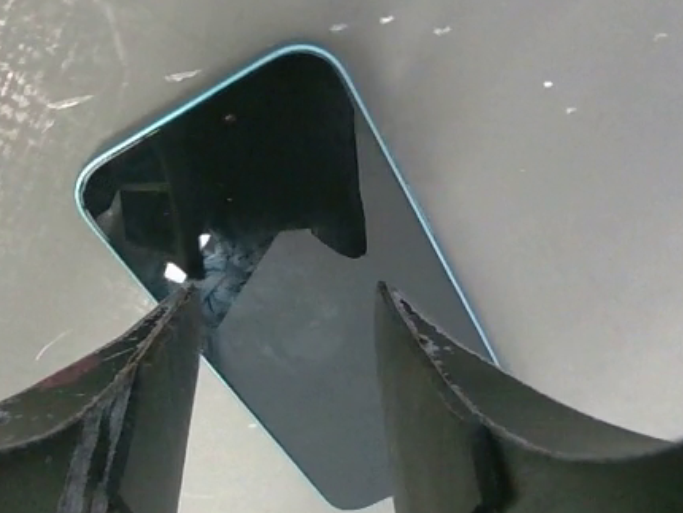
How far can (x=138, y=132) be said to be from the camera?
0.142m

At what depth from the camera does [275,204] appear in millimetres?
157

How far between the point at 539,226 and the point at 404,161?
0.152 feet

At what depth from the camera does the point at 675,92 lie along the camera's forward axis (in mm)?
165

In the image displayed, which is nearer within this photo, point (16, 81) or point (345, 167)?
point (16, 81)

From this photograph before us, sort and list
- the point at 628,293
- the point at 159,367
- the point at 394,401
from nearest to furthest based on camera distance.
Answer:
the point at 159,367 → the point at 394,401 → the point at 628,293

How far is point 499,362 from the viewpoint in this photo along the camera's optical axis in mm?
201

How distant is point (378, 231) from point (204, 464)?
0.317ft

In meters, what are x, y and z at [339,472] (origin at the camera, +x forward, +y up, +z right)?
(0.206, -0.070, -0.001)

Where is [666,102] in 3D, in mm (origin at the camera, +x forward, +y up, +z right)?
(166, 41, 86)

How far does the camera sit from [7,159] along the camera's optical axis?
141 millimetres

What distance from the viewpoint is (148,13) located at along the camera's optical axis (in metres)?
0.131

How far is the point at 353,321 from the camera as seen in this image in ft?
0.591

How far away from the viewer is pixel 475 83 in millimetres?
154

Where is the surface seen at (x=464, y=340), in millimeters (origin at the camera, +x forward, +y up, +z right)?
(192, -25, 37)

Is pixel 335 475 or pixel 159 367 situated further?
pixel 335 475

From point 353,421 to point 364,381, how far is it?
0.015 metres

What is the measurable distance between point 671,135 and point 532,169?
39 millimetres

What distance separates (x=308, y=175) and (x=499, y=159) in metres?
0.051

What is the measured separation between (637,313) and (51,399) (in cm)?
17.8

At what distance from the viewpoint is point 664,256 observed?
0.192m

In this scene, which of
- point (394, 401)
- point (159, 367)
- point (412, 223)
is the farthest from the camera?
point (412, 223)

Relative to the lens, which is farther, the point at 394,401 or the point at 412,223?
the point at 412,223
